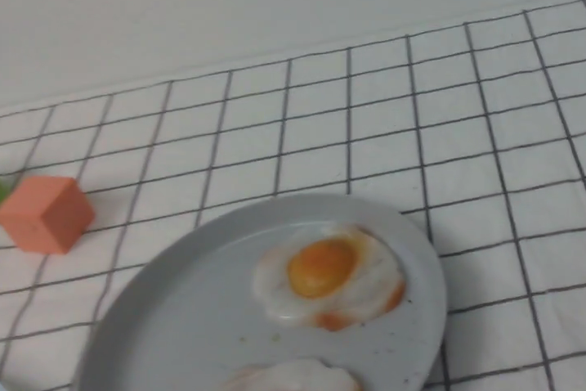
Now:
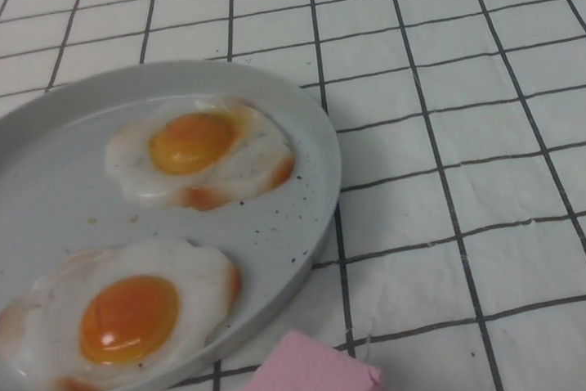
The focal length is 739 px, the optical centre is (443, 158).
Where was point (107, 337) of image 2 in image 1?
out of view
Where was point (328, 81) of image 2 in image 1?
[431, 206]
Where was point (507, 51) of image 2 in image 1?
out of view
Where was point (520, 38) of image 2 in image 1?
out of view
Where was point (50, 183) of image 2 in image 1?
[208, 301]
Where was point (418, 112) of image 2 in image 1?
[509, 239]
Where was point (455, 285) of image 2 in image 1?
out of view
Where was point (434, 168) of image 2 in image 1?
[524, 294]
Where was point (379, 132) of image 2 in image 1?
[476, 257]
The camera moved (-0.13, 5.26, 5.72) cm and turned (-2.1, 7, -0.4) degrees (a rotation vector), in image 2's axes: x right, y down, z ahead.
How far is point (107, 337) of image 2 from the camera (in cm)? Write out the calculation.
Same point in image 1: out of view, so can't triangulate
Estimated depth ~ 26.6 cm
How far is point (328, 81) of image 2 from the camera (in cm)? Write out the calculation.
Same point in image 1: (431, 206)
Lens distortion: small
Corrected for the turn = (431, 206) rotated by (2.1, -7, 0.4) degrees = (340, 179)
Disparity in y = 179 - 81 = 98 px
Pixels from centre = 179 - 158 = 21 px
Depth = (focal length * move down - pixels from centre * move ahead) / disparity = (739 * 5.26 - 21 * 5.72) / 98 = (3887.14 - 120.12) / 98 = 3767.02 / 98 = 38.4 cm
